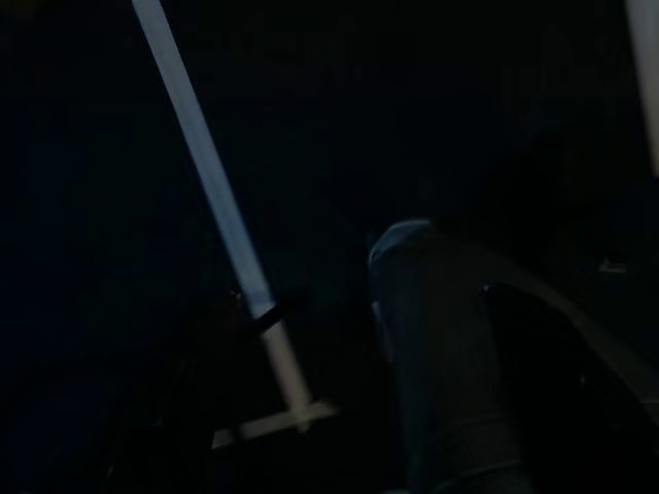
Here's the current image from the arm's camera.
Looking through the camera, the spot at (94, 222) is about 54.5 centimeters away.
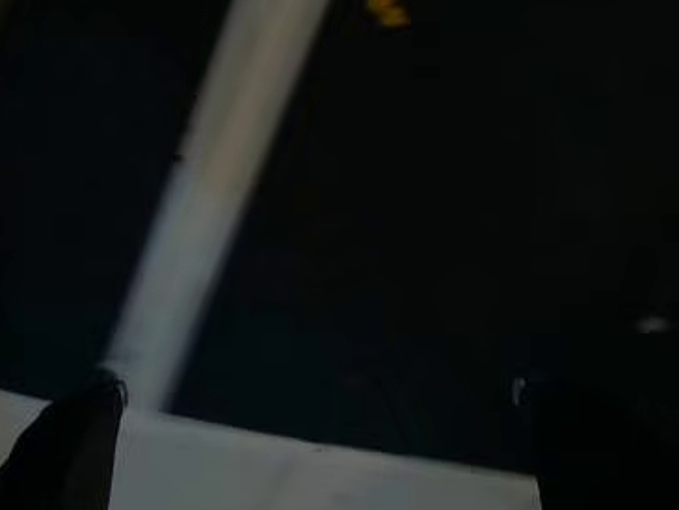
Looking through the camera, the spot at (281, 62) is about 59.9 centimeters away.
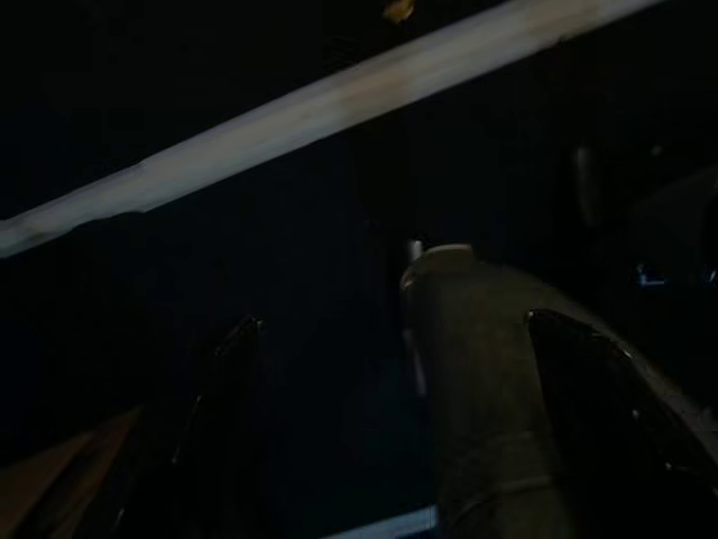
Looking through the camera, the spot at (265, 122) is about 57.3 centimeters away.
